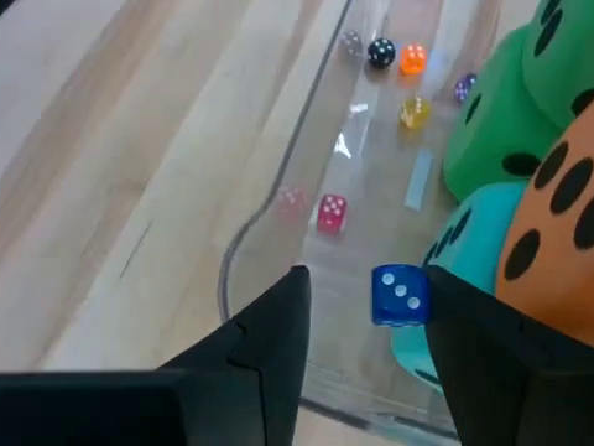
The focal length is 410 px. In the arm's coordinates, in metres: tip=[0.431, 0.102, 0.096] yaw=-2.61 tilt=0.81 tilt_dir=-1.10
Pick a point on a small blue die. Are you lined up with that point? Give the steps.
Small blue die: at (399, 295)
Going straight down, the gripper lands at: (372, 292)
Offset right in the image: about 0.004 m
Offset up in the image: about -0.006 m
Image right, in the arm's axes = (cos(yaw), sin(yaw)) = (cos(-2.61), sin(-2.61)) = (-0.862, -0.507)
Image up, in the arm's axes = (-sin(yaw), cos(yaw)) = (0.507, -0.862)
Move = offset right * image right + offset up * image up = 0.004 * (-0.862, -0.507) + (-0.006) * (0.507, -0.862) = (-0.006, 0.003) m
Target = tip + move = (0.431, 0.102) + (-0.006, 0.003) = (0.425, 0.105) m
Length of the move = sqrt((-0.006)^2 + 0.003^2) = 0.007 m
Lined up (within 0.02 m)? 0.007 < 0.02, so yes
